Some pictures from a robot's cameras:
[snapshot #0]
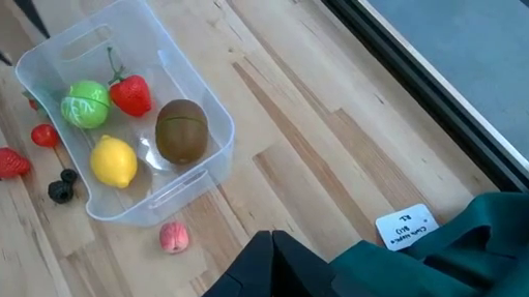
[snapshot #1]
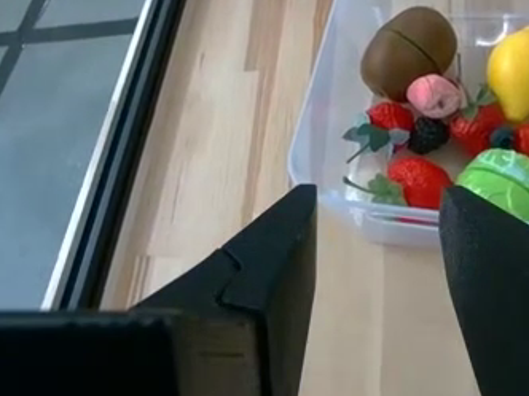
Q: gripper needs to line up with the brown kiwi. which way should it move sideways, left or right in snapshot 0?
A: Left
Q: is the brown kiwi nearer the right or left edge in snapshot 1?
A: Right
